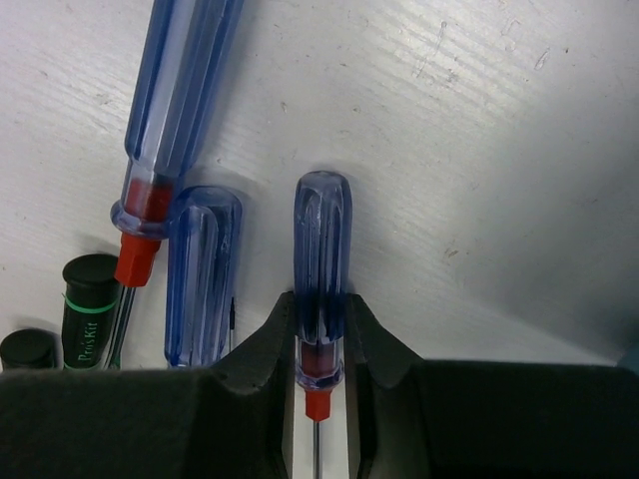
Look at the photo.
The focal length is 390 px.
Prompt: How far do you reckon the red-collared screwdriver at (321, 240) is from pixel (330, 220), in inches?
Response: 0.3 inches

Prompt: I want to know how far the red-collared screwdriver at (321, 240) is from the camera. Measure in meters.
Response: 0.123 meters

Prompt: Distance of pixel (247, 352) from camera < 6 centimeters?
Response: nope

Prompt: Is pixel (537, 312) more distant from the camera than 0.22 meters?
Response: nope

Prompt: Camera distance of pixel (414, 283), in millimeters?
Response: 147 millimeters

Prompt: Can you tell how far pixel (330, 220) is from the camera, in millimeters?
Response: 121 millimeters

